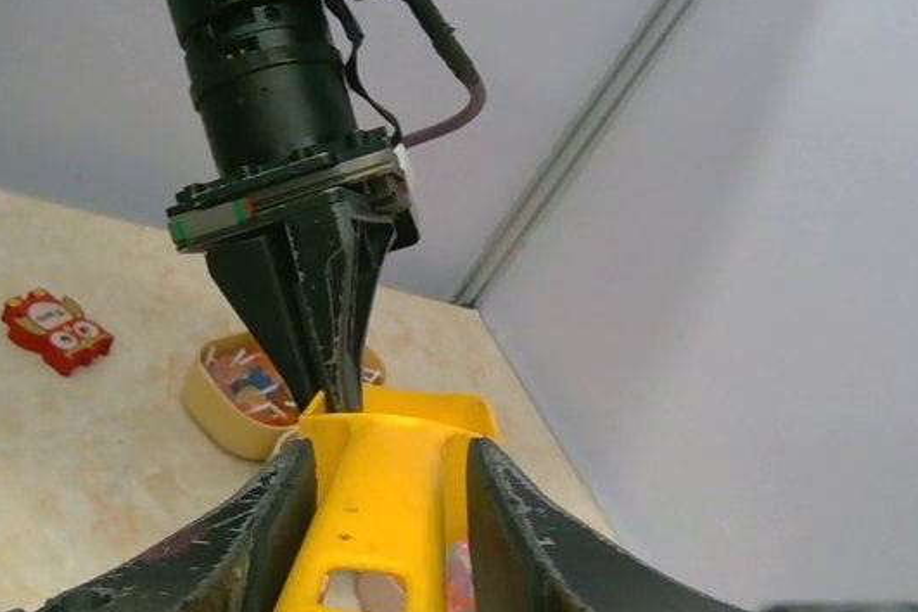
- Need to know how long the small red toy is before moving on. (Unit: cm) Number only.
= 7.4
